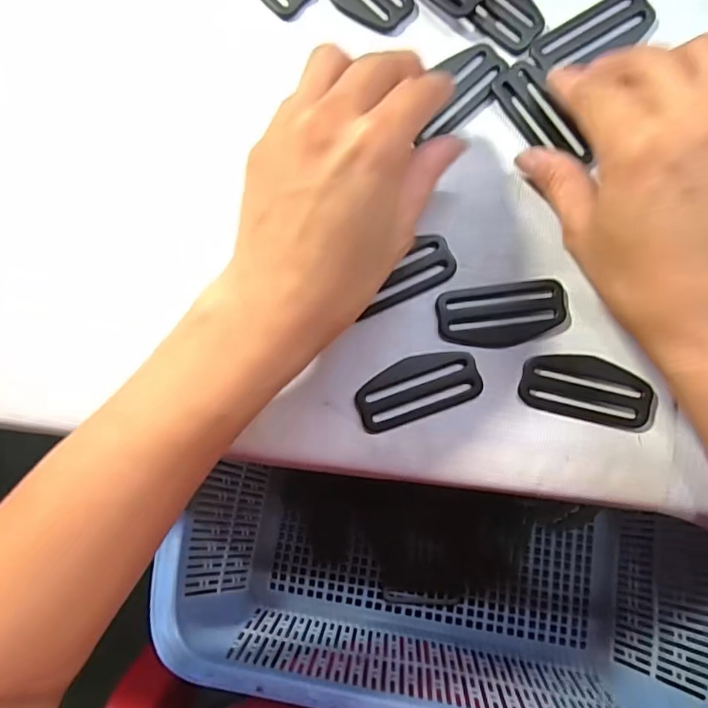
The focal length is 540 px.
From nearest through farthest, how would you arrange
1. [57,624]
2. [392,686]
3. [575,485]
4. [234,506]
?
[57,624] → [575,485] → [392,686] → [234,506]

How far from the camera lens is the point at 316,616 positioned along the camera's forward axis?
1.343ft

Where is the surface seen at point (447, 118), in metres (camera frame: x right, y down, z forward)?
(0.046, -0.116, 0.275)

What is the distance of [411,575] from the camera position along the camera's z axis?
42.0cm

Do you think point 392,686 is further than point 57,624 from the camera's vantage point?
Yes

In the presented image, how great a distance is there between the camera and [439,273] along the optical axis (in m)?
0.265

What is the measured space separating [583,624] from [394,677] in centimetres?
16.1

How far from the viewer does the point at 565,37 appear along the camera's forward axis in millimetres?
273

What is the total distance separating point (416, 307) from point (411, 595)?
0.854ft

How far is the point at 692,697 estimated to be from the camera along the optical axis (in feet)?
1.057

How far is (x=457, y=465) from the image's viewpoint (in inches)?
10.21

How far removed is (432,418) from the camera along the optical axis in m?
0.260

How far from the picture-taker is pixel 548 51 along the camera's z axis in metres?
0.273

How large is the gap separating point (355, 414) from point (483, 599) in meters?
0.245

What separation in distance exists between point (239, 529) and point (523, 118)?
329 millimetres

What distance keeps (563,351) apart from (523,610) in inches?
9.90

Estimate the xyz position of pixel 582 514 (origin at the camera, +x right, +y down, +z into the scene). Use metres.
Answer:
(0.180, 0.128, 0.425)

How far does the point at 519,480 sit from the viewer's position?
0.256 meters

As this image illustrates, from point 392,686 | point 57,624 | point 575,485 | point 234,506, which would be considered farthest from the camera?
point 234,506

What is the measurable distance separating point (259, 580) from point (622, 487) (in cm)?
28.8

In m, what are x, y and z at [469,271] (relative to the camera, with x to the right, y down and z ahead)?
(0.055, -0.039, 0.264)

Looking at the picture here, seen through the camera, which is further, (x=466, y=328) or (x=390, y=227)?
(x=466, y=328)

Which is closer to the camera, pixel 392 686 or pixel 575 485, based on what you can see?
pixel 575 485
